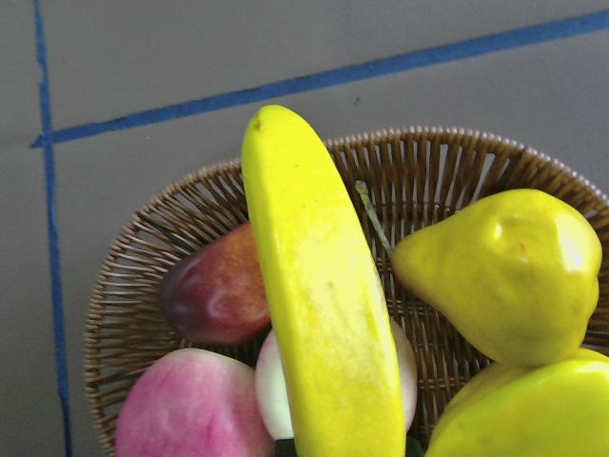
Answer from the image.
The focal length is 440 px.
Q: Can you tell how far the spot at pixel (515, 82) is from the camera?
(A) 63.9 cm (B) 24.7 cm (C) 39.8 cm (D) 15.4 cm
A: (B)
Q: Can you tell how far the spot at pixel (312, 290) is from the camera?
(A) 12.6 cm (B) 55.5 cm (C) 26.5 cm
A: (A)
Q: Can you tell how far the spot at pixel (326, 298) is from the camera?
(A) 7.6 cm (B) 12.6 cm
A: (B)
